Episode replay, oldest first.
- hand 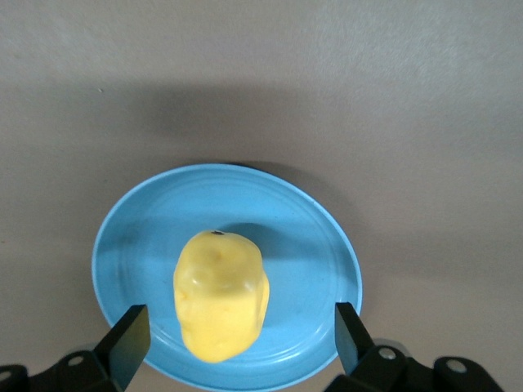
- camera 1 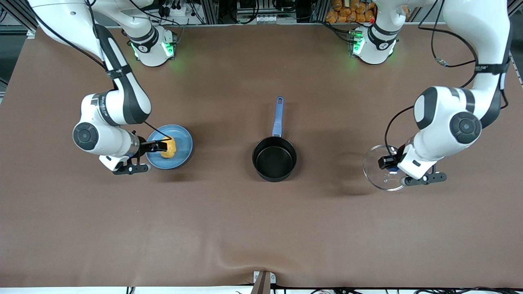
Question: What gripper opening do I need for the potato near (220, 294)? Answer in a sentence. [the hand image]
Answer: The width of the potato near (220, 294) is 6.5 centimeters.

